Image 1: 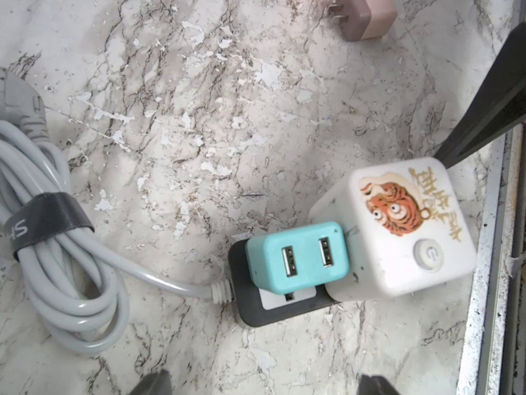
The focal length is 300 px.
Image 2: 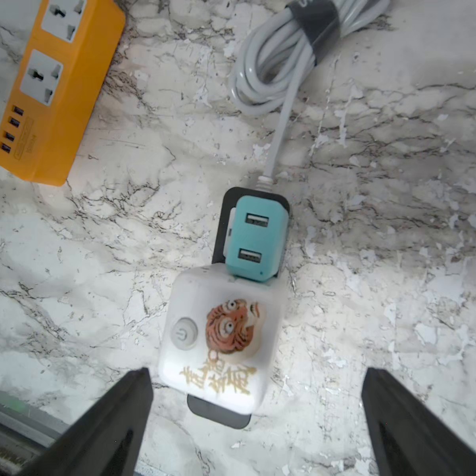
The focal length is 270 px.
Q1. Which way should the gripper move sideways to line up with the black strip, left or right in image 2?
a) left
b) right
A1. b) right

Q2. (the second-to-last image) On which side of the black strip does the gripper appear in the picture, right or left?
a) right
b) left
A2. a) right

